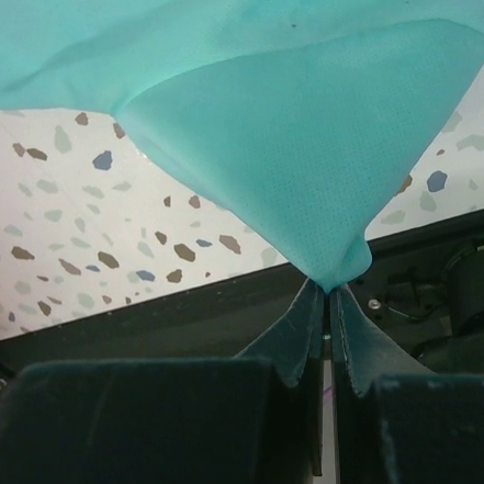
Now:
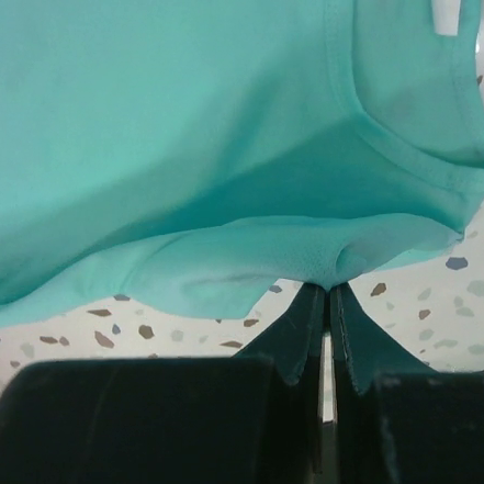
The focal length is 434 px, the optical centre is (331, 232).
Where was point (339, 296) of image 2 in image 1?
on the gripper
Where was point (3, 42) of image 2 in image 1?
out of view
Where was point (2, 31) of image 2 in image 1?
out of view
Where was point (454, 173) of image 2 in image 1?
out of view
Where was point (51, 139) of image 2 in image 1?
out of view
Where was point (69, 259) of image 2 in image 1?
out of view
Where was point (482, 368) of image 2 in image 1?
on the gripper
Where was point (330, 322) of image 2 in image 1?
on the gripper
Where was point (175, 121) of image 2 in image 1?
out of view
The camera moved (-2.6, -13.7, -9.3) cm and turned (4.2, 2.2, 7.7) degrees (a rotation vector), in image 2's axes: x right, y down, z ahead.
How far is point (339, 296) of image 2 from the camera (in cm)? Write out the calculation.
In image 1: it moves with the camera, so can't triangulate
Estimated depth: about 11.7 cm
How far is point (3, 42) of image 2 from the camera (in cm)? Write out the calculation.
In image 1: out of view, so can't triangulate
Estimated depth: about 22.2 cm
